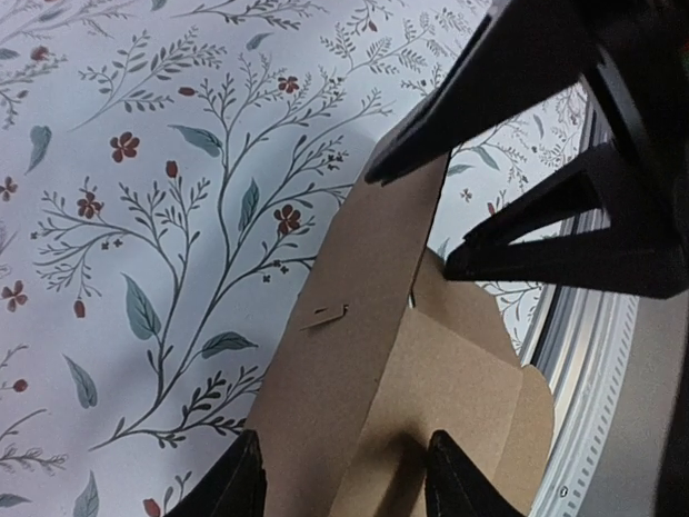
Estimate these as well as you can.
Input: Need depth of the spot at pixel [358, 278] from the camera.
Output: about 13.1cm
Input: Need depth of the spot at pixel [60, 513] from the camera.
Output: about 11.7cm
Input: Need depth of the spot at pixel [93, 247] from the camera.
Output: about 15.3cm
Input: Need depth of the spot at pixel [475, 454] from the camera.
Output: about 10.3cm
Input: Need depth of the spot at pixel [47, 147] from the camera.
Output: about 14.9cm
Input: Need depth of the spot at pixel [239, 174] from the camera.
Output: about 19.1cm
